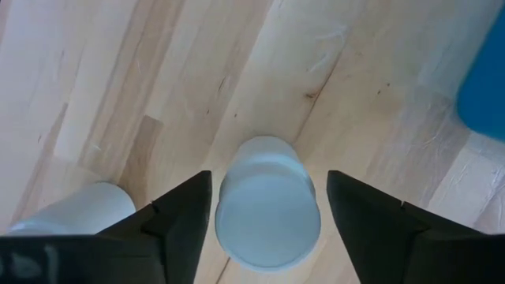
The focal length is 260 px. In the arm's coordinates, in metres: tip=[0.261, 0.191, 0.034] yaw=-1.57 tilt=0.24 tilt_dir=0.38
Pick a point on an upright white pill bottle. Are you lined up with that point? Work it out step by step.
Upright white pill bottle: pixel (268, 207)
Going straight down, the gripper lands at: (276, 183)
Offset right in the image ≈ -0.003 m
Offset up in the image ≈ 0.000 m
Image right, in the arm's axes = (cos(yaw), sin(yaw)) = (cos(-1.57), sin(-1.57)) = (0.001, -1.000)
Image up, in the arm's axes = (-sin(yaw), cos(yaw)) = (1.000, 0.001)
Move = offset right × image right + offset up × image up = -0.003 × (0.001, -1.000) + 0.000 × (1.000, 0.001) = (0.000, 0.003) m
New position = tip + move = (0.261, 0.191) + (0.000, 0.003) = (0.261, 0.194) m
Distance to move = √(0.000² + 0.003²) = 0.003 m
Lined up (within 0.02 m)? 0.003 < 0.02, so yes
